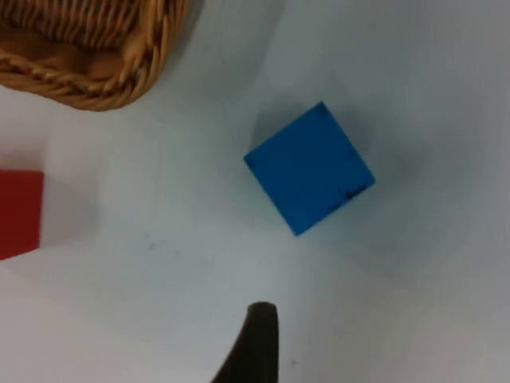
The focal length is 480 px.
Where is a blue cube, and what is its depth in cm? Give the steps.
Pixel: (310, 167)
Endpoints: (282, 129), (337, 209)
Span in the image = √((337 - 282)² + (209 - 129)²) = 97 px
Physical span ≈ 5.1 cm
Depth = focal length × physical span / span in the image = 480 × 5.1 / 97 = 25.2 cm
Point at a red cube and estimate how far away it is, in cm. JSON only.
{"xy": [17, 211], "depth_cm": 27.6}
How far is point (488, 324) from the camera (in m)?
0.301
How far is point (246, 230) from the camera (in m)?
0.302
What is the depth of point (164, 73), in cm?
30.2
